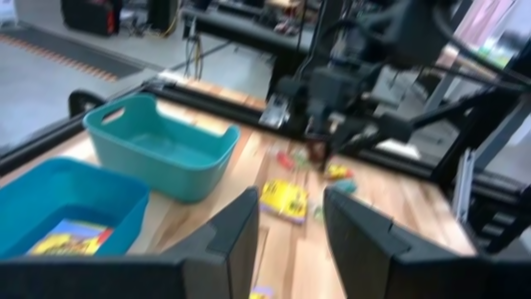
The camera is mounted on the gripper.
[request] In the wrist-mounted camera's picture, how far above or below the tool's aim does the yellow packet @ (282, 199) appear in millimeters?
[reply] down: 168mm
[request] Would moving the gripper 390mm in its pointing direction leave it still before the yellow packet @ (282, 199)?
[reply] no
